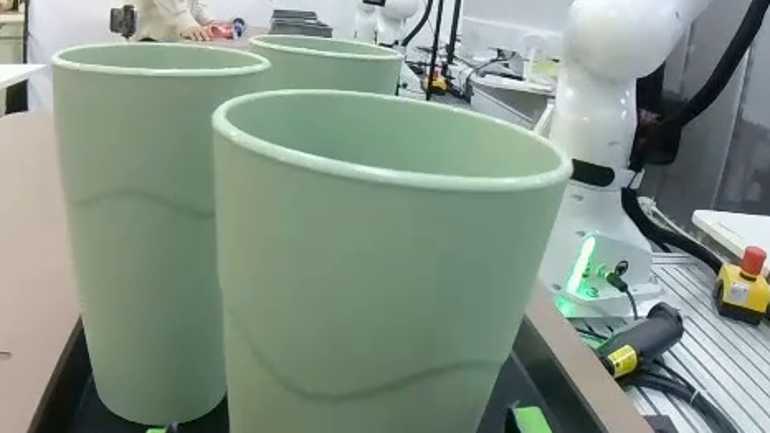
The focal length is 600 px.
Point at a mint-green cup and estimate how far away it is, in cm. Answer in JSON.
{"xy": [369, 207], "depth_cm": 10.6}
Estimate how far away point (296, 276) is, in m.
0.12
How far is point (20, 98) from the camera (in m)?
2.92
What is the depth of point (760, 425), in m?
0.51
